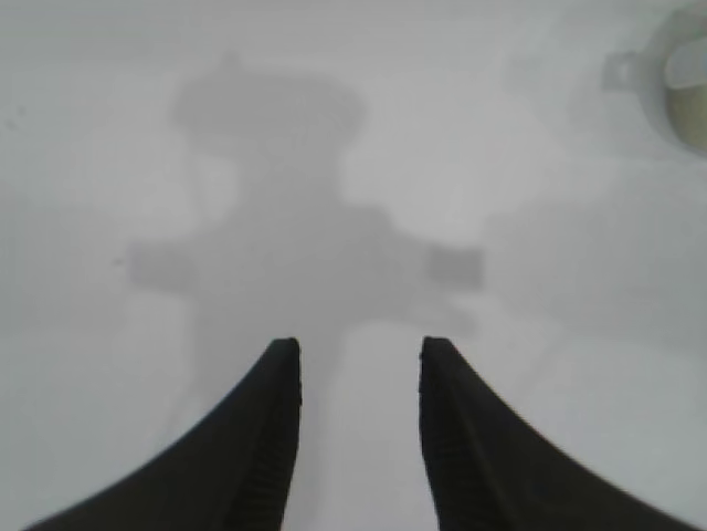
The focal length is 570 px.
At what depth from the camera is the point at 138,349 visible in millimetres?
293

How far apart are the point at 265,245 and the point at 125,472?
0.468 ft

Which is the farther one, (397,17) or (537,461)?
(397,17)

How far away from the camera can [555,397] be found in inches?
11.47

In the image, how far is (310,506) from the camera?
11.90 inches

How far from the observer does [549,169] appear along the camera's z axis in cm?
27.7

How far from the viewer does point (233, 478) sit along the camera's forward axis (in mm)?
72

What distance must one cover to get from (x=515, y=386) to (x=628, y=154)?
126 mm

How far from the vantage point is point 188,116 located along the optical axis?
0.278m

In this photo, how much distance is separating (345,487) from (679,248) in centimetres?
20.7

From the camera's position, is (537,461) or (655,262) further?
(655,262)

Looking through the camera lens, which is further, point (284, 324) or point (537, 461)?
point (284, 324)

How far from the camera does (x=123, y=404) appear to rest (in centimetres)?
29.7

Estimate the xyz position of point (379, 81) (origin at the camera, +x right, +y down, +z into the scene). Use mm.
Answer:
(9, -81, 273)

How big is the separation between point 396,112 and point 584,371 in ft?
0.525

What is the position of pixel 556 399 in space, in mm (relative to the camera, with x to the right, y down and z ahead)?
(99, 76, 292)

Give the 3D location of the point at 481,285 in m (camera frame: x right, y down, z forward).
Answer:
(0.060, 0.018, 0.285)

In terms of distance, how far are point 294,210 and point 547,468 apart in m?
0.220

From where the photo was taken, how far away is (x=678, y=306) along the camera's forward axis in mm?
284

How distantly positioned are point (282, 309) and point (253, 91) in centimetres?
10.8

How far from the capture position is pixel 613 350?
0.943 ft
